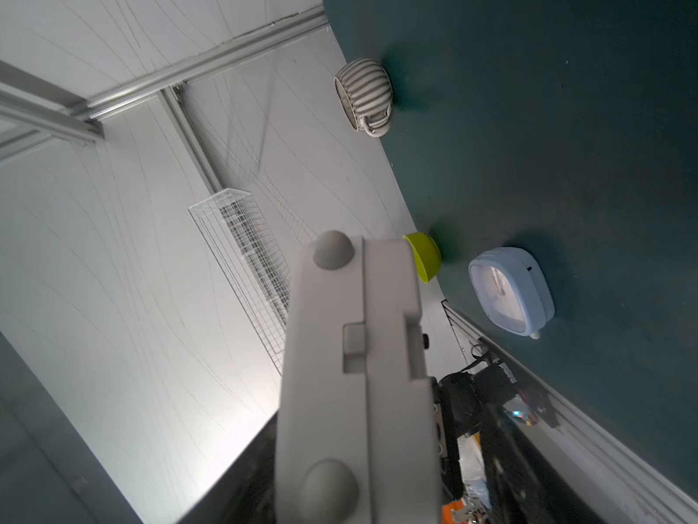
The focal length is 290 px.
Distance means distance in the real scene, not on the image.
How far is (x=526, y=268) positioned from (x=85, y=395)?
0.998 m

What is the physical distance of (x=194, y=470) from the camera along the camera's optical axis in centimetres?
81.6

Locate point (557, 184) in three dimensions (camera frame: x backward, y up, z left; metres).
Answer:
(-0.219, 0.058, -0.169)

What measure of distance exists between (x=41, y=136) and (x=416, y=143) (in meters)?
0.799

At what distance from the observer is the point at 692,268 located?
0.490 ft

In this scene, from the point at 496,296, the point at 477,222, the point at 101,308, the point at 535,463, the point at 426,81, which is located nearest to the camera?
the point at 535,463

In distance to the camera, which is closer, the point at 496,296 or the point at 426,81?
the point at 496,296

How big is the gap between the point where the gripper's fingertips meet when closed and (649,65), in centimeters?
20.4

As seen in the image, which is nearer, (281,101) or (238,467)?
(238,467)

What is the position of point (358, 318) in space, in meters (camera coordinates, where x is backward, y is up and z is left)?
(-0.075, -0.014, -0.003)

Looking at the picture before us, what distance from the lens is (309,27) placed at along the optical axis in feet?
2.118

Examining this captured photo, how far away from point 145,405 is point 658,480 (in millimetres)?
964

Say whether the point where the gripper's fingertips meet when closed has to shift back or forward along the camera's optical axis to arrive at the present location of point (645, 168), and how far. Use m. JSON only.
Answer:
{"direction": "forward", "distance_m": 0.057}

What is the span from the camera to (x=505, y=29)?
20.6 cm

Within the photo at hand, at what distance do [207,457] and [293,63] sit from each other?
0.934m

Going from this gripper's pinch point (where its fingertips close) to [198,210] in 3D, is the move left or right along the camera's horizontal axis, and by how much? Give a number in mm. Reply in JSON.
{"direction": "left", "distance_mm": 326}

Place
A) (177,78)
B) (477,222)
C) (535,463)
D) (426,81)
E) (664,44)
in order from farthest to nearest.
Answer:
1. (177,78)
2. (477,222)
3. (426,81)
4. (664,44)
5. (535,463)

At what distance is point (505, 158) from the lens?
268 millimetres

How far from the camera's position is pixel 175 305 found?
75.2 cm

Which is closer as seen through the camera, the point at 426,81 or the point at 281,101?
the point at 426,81

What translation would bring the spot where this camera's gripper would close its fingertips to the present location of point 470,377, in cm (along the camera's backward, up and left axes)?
(-39.1, -13.5, -19.8)

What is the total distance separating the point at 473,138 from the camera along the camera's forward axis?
30.4cm

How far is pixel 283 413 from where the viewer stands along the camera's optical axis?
0.068 m

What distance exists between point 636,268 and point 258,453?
0.817 ft

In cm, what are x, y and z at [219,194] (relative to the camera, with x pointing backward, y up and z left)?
(-64.0, 13.2, 26.4)

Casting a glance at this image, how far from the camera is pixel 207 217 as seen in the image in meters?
0.685

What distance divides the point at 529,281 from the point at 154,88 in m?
0.799
